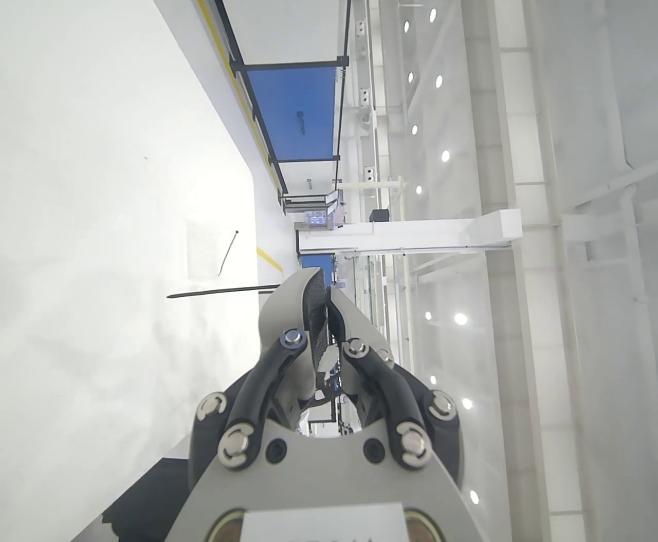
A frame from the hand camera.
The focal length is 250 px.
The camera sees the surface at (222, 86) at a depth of 173 cm.
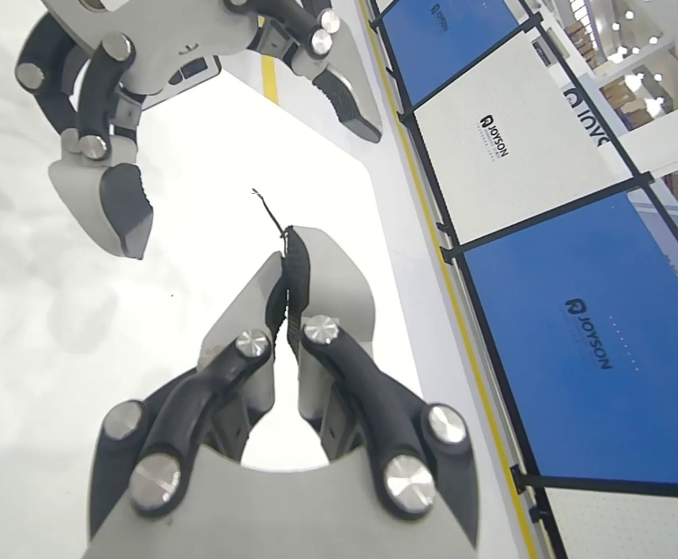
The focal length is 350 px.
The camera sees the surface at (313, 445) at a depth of 34 cm.
